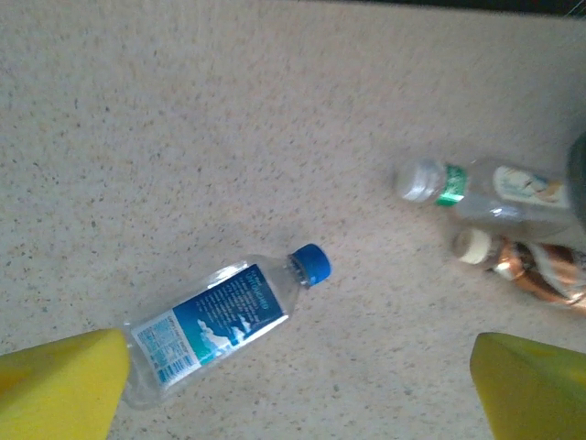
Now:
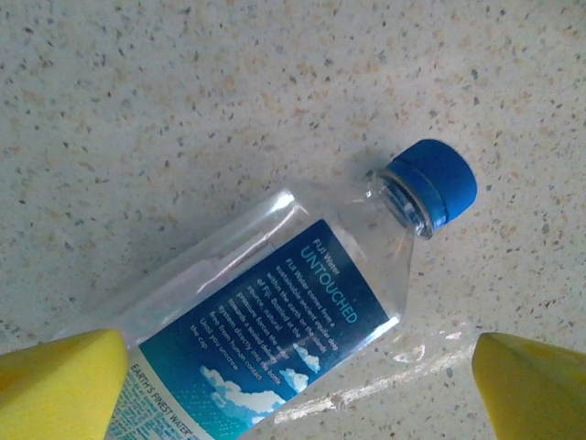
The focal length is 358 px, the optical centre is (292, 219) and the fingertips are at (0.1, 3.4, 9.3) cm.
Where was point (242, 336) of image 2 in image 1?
[217, 308]
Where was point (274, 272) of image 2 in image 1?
[233, 282]
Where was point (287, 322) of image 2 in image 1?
[237, 303]
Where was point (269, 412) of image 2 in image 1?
[224, 350]
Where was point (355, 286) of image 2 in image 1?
[269, 295]
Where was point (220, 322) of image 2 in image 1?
[208, 300]
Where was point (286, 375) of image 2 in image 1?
[233, 330]
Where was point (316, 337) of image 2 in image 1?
[248, 313]
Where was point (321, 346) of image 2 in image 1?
[251, 318]
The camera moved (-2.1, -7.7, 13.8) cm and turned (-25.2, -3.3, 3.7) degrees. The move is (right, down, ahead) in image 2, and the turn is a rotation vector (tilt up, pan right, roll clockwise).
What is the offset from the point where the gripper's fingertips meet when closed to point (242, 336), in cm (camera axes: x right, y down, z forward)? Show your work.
Match in image 1: (217, 308)
Lens distortion: small
With the camera's turn undone = (217, 308) rotated by (25.2, 3.3, -3.7) degrees = (240, 152)
Parallax in y = 152 - 336 = -184 px
Pixels from centre = 152 - 219 = -67 px
Depth = (focal length × move down - pixels from centre × move ahead) / parallax = (358 × (-7.7) - (-67) × 13.8) / (-184) = (-2756.6 - (-924.6)) / (-184) = -1832 / (-184) = 10.0 cm
Right of the camera = (x - centre x) × depth / focal length = (242 - 292) × 10.0 / 358 = -1.4 cm
Down from the camera = (y - centre y) × depth / focal length = (336 - 219) × 10.0 / 358 = 3.3 cm
From the fingertips = (right, down, depth) - fingertips = (-1.4, 3.3, 10.0) - (0.1, 3.4, 9.3) = (-1.5, -0.1, 0.7) cm
Between the fingers? maybe
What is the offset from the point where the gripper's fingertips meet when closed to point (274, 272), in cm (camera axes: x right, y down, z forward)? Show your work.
Match in image 1: (233, 282)
Lens distortion: small
With the camera's turn undone = (233, 282) rotated by (25.2, 3.3, -3.7) degrees = (252, 125)
Parallax in y = 125 - 272 = -147 px
Pixels from centre = 125 - 219 = -94 px
Depth = (focal length × move down - pixels from centre × move ahead) / parallax = (358 × (-7.7) - (-94) × 13.8) / (-147) = (-2756.6 - (-1297.2)) / (-147) = -1459.4 / (-147) = 9.9 cm
Right of the camera = (x - centre x) × depth / focal length = (274 - 292) × 9.9 / 358 = -0.5 cm
Down from the camera = (y - centre y) × depth / focal length = (272 - 219) × 9.9 / 358 = 1.5 cm
From the fingertips = (right, down, depth) - fingertips = (-0.5, 1.5, 9.9) - (0.1, 3.4, 9.3) = (-0.6, -1.9, 0.6) cm
Between the fingers? maybe
